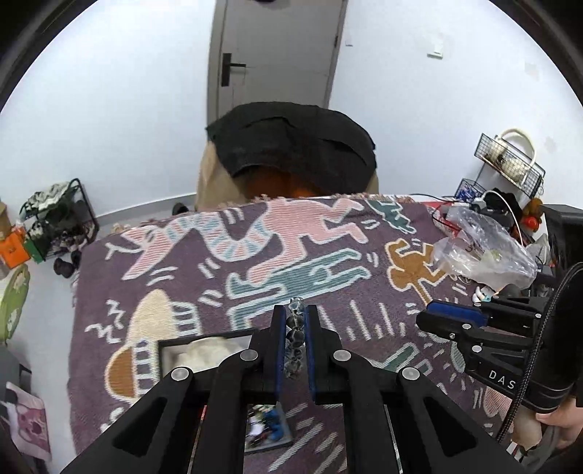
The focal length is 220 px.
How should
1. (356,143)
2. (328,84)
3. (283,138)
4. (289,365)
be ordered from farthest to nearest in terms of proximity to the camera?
(328,84) > (356,143) > (283,138) > (289,365)

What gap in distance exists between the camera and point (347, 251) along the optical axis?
372mm

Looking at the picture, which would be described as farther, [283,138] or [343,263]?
[283,138]

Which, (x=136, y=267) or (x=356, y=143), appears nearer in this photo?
(x=136, y=267)

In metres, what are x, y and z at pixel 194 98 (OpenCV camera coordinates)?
(-0.623, -0.974, 1.057)

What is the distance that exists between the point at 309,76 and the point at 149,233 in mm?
1549

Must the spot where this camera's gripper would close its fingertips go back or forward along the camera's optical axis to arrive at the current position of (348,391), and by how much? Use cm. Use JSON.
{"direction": "back", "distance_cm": 7.0}

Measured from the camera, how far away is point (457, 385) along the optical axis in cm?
21.3

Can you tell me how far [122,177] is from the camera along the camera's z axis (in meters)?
1.180

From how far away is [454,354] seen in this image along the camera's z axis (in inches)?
9.82

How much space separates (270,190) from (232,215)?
258 millimetres

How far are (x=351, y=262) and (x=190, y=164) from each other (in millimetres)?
1475

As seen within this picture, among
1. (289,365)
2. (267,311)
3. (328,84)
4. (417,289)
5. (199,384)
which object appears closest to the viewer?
(199,384)

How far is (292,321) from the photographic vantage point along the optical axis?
12.3cm

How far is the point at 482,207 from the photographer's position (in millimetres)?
404

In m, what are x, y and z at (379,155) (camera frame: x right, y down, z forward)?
(0.499, -0.564, 1.142)

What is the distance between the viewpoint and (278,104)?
1.738 feet

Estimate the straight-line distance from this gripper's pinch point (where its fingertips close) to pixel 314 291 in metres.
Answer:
0.179

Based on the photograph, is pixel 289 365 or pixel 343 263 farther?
pixel 343 263

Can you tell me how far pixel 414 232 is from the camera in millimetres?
447

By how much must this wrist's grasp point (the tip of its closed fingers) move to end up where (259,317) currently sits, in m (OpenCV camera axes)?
(-0.042, 0.044, 0.139)

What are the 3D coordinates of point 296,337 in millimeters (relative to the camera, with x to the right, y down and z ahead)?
(2, 46, 119)

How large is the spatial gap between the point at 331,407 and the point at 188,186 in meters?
1.683

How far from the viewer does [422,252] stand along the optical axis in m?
0.397

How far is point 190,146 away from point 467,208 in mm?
1556

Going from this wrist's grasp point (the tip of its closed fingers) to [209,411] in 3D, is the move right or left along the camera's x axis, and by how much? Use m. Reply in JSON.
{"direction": "left", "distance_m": 0.022}

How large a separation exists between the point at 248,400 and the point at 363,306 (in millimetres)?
263
